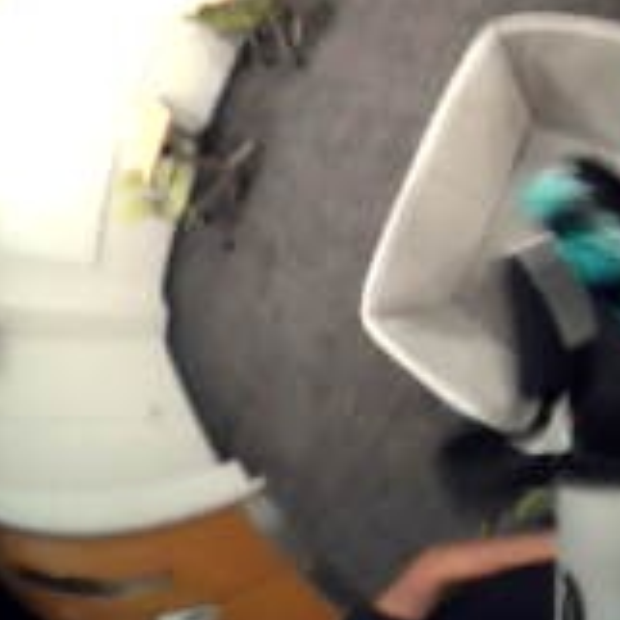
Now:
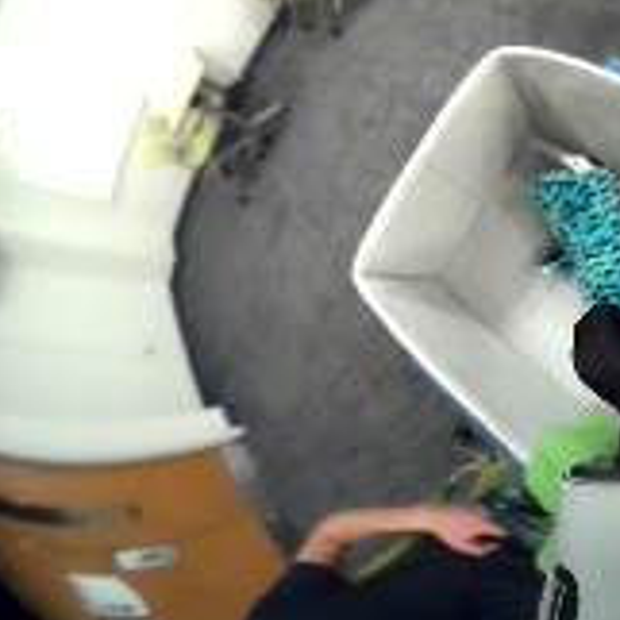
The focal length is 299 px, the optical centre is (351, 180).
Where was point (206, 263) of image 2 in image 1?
[199, 315]
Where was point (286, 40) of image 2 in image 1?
[251, 78]
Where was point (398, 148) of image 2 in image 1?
[382, 169]
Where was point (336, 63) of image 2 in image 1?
[305, 94]
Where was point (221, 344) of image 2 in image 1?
[227, 396]
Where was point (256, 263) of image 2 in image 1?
[250, 309]
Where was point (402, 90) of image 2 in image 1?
[375, 112]
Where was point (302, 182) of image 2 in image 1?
[285, 220]
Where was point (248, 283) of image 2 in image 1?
[245, 329]
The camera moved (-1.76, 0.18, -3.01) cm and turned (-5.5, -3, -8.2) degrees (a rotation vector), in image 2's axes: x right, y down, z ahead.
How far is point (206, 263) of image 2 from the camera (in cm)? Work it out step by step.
Same point in image 1: (199, 315)
Lens distortion: too large to triangulate
Estimated depth ~ 226.5 cm
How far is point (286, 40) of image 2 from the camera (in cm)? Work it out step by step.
Same point in image 1: (251, 78)
Lens distortion: too large to triangulate
Estimated depth ~ 223.0 cm
